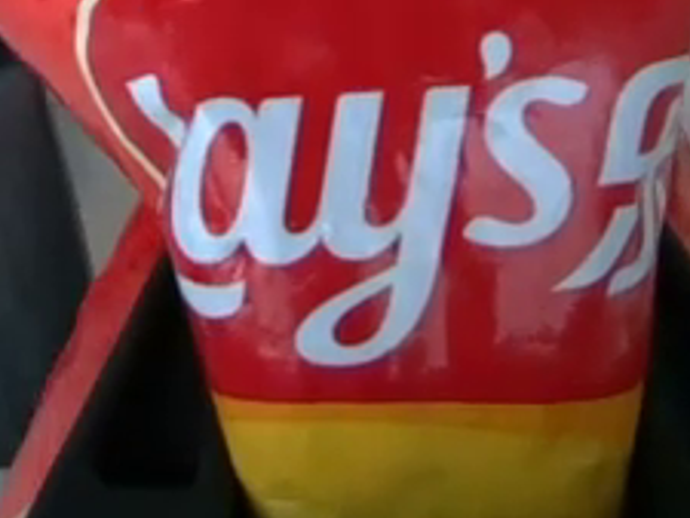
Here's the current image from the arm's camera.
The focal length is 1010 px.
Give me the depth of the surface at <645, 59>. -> 6.6 cm.
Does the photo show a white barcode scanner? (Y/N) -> N.
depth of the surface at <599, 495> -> 7.9 cm.
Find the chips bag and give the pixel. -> <415, 194>
